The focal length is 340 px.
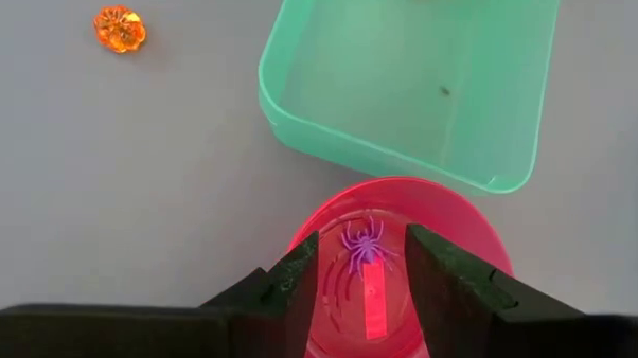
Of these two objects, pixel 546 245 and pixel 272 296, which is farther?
pixel 546 245

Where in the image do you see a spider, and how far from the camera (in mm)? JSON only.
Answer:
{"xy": [360, 242], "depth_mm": 192}

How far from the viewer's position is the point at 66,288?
16.5 centimetres

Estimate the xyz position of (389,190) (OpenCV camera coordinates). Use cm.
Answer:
(3.5, 0.5, 16.8)

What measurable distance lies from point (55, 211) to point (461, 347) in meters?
0.189

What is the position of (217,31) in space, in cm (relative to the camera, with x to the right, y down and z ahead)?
(-5.8, -8.5, 19.9)

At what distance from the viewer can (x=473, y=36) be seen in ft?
0.775

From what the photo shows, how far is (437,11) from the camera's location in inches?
9.24

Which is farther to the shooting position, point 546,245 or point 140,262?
point 546,245

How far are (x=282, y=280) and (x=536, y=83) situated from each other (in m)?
0.164

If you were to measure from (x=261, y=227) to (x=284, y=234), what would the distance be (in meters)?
0.014

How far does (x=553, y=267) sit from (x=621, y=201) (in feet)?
0.263

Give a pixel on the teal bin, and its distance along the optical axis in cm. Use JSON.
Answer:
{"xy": [298, 104], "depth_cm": 20.4}

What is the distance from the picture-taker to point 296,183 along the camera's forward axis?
0.647 ft

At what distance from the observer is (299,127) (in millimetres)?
140

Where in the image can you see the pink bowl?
(467, 242)

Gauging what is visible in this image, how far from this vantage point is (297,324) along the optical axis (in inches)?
2.86

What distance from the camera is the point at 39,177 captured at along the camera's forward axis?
0.555 ft

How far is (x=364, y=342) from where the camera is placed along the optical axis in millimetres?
189

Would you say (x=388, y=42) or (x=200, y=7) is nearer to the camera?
(x=200, y=7)
